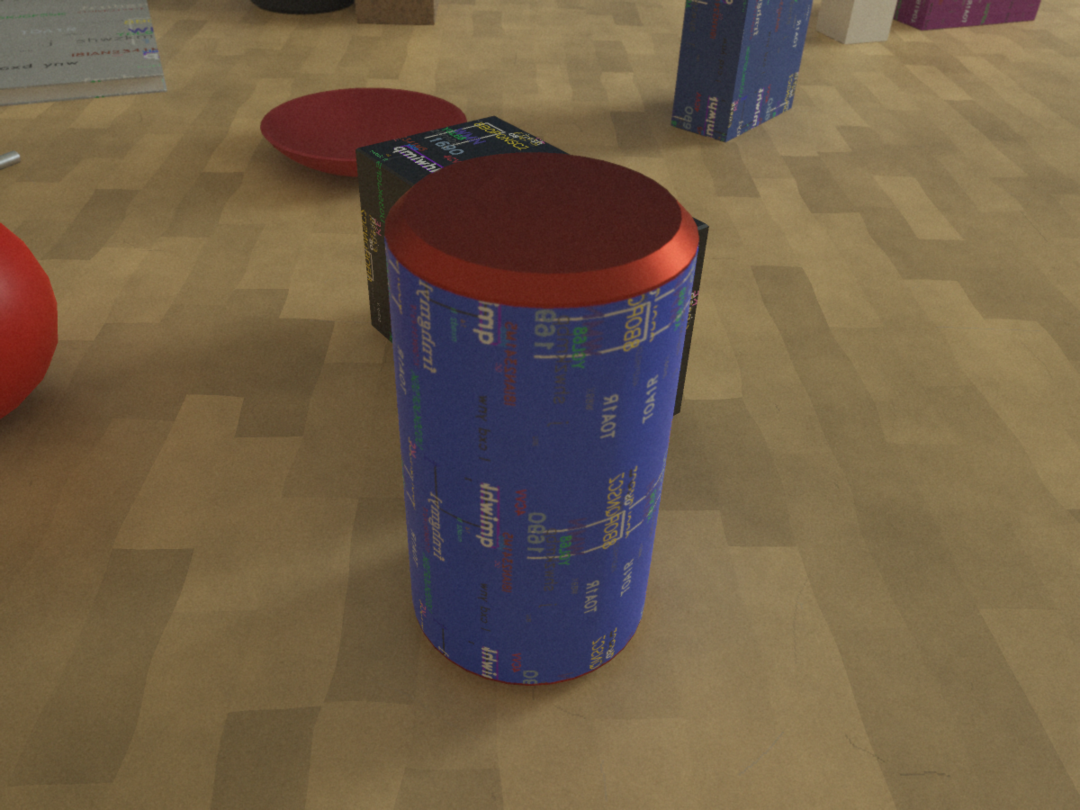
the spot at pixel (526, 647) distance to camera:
22.8 cm.
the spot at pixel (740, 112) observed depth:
55.1 cm.
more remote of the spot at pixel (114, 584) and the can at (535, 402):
The spot at pixel (114, 584).
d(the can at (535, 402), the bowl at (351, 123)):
41.1 cm.
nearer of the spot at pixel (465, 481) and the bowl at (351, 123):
The spot at pixel (465, 481).
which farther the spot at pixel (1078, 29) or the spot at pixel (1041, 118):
The spot at pixel (1078, 29).
